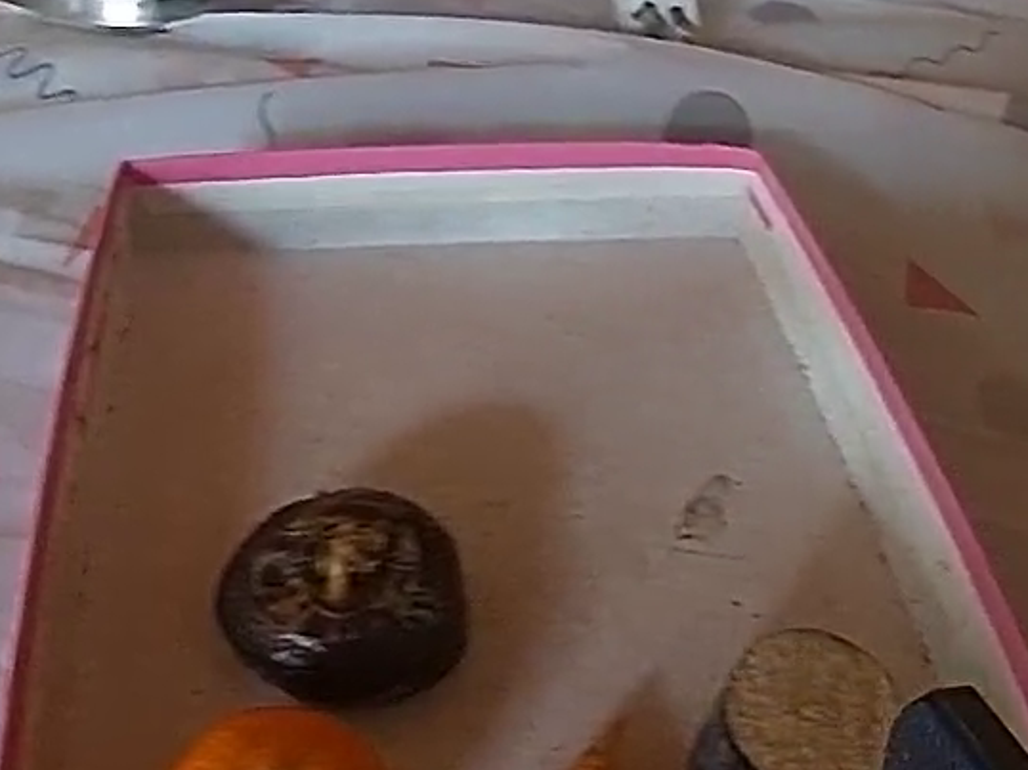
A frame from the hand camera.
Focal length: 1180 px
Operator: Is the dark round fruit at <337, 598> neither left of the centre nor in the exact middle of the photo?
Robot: No
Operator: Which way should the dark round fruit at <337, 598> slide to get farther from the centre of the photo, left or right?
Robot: Left
